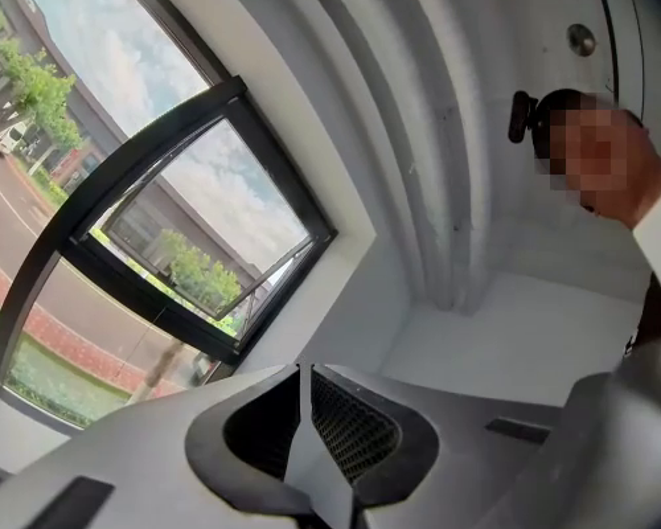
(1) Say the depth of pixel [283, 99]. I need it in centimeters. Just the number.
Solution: 56.4
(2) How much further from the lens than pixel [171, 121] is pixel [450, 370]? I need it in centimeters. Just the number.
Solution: 84.0
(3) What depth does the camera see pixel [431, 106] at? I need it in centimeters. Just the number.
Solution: 54.6
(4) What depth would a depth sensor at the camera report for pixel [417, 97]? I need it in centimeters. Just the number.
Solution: 52.9
